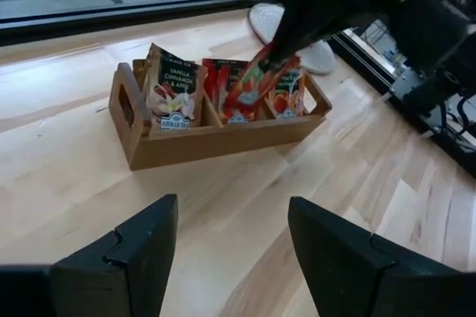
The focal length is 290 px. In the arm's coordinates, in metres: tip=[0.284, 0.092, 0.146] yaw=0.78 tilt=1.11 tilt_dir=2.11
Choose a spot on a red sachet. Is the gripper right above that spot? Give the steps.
Red sachet: at (253, 81)
Going straight down, the gripper lands at: (146, 302)
Offset right in the image ≈ 0.060 m
Offset up in the image ≈ 0.199 m
Image right, in the arm's axes = (cos(yaw), sin(yaw)) = (cos(0.78), sin(0.78)) = (0.711, 0.703)
Image up, in the arm's axes = (-sin(yaw), cos(yaw)) = (-0.703, 0.711)
Move = offset right × image right + offset up × image up = 0.060 × (0.711, 0.703) + 0.199 × (-0.703, 0.711) = (-0.097, 0.184) m
Goal = tip + move = (0.284, 0.092) + (-0.097, 0.184) = (0.187, 0.276) m
Length of the move = √((-0.097)² + 0.184²) = 0.208 m
Lined up (within 0.02 m)? 0.208 ≥ 0.02, so no
